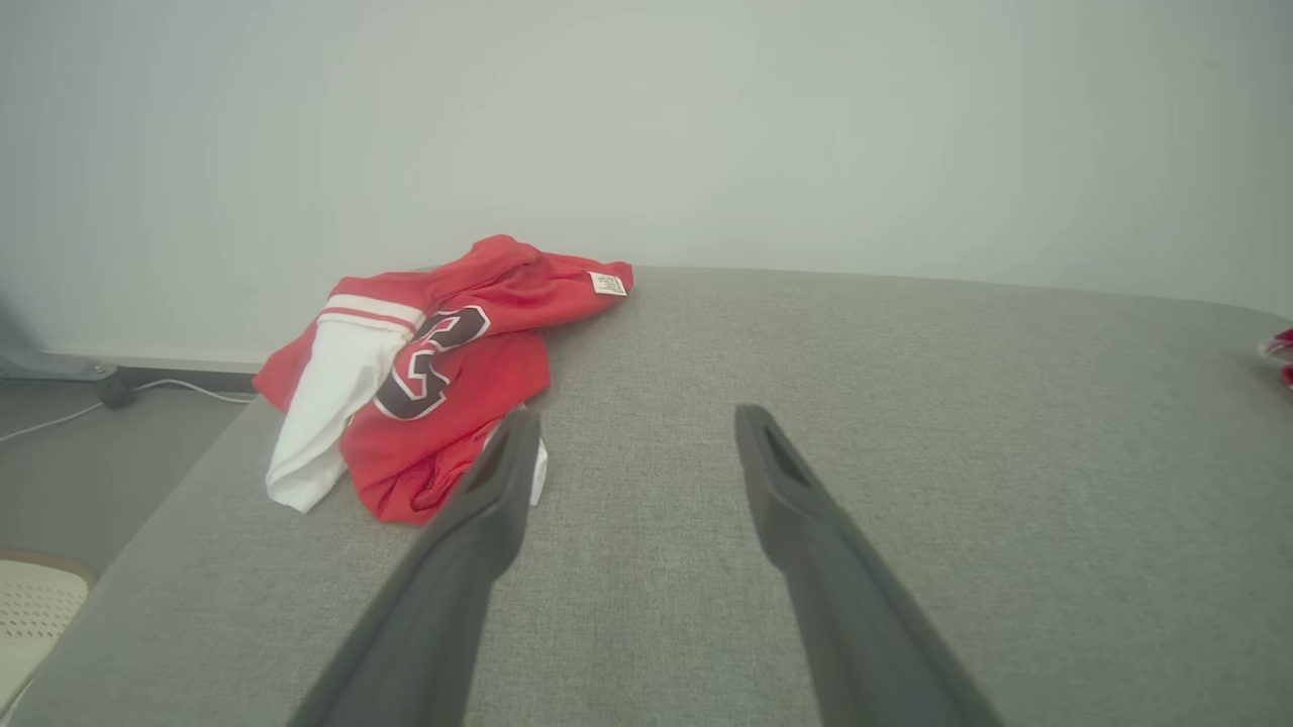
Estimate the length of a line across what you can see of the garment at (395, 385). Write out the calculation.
Real span ≈ 20.7 cm
Endpoints: (290, 505), (521, 244)
Apparent span = √((521 - 290)² + (505 - 244)²) = 349 px
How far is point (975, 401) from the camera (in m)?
0.340
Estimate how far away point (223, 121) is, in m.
0.632
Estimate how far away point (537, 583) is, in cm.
23.6
